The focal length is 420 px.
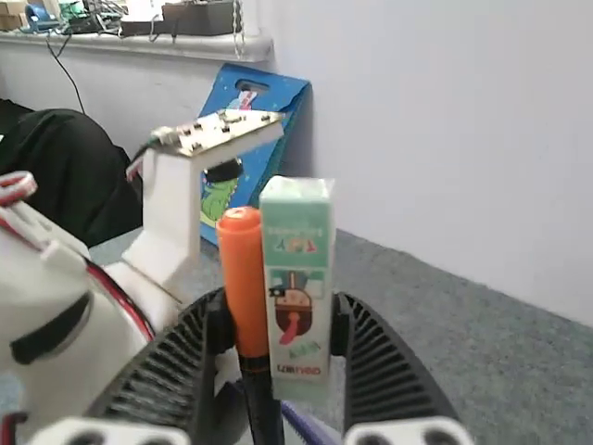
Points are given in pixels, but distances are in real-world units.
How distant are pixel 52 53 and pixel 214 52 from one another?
2.401ft

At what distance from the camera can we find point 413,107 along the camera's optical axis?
49.9 centimetres

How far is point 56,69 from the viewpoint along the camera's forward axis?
113.4 cm

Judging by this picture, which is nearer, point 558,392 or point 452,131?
point 558,392

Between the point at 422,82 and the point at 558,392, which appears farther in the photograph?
the point at 422,82

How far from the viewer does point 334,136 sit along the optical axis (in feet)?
1.967

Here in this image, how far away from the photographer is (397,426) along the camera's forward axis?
0.250 feet

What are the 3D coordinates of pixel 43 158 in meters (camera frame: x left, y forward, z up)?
(0.499, 0.799, 0.123)

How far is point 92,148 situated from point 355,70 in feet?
1.827

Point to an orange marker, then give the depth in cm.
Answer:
(245,278), 11.2 cm

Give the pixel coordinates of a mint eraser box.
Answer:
(297, 278)

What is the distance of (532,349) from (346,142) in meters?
0.340

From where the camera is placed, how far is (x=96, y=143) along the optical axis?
2.718 feet

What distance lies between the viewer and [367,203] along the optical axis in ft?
1.981

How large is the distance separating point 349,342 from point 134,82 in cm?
93.5

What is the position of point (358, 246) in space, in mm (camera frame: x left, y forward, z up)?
(-75, 592, -32)

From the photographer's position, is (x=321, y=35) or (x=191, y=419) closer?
(x=191, y=419)

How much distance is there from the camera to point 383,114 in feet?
1.744

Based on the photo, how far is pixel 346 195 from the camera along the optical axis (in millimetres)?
626
